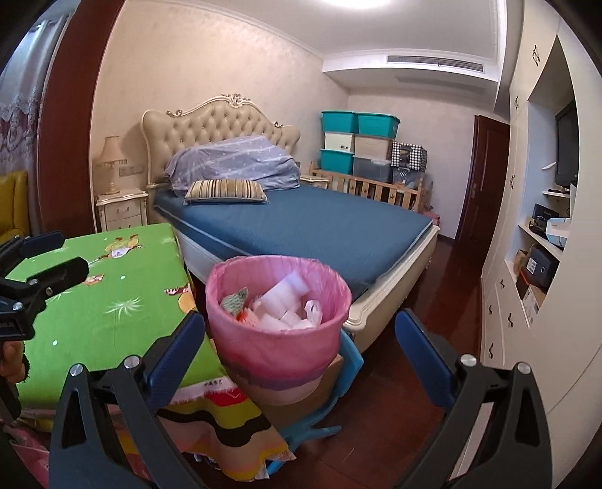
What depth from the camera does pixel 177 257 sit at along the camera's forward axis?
0.432 meters

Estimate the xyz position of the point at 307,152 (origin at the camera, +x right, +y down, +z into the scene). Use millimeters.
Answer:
(94, -1436, 3269)

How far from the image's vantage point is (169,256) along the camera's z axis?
0.427 metres

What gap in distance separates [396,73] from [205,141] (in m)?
2.812

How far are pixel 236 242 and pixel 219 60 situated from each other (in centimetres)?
227.9

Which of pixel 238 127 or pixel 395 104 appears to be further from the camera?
pixel 395 104

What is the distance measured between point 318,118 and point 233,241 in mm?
3086

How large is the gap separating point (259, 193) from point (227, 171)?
51.9 cm

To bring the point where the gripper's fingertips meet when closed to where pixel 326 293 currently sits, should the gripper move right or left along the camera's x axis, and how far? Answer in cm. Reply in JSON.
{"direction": "right", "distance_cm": 4.4}

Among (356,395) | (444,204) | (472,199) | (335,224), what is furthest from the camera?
(444,204)

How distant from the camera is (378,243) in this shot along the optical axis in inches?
39.86

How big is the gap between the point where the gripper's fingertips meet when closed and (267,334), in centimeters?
13.4

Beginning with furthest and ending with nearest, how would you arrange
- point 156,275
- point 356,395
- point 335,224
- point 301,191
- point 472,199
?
point 472,199, point 301,191, point 335,224, point 356,395, point 156,275

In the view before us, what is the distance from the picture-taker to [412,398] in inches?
31.12

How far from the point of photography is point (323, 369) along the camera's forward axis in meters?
0.287

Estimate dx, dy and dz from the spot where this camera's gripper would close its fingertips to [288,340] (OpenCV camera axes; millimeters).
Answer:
(-16, 68, 117)

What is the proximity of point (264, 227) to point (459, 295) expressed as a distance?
182.3 cm

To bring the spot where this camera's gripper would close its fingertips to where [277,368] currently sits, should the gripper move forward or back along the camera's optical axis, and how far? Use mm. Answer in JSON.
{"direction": "forward", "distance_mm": 126}

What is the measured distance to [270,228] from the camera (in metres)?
1.042

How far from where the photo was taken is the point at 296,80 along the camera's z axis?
2680 mm

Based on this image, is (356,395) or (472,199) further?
(472,199)

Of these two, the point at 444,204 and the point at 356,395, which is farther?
the point at 444,204

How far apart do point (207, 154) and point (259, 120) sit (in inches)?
41.64

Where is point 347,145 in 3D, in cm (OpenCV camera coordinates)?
(67.3, -149.2, 308.1)

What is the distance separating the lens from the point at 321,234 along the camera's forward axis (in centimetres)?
103.9

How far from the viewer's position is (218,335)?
0.278 m

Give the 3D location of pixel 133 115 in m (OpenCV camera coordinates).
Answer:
(-1.507, -1.199, 1.423)
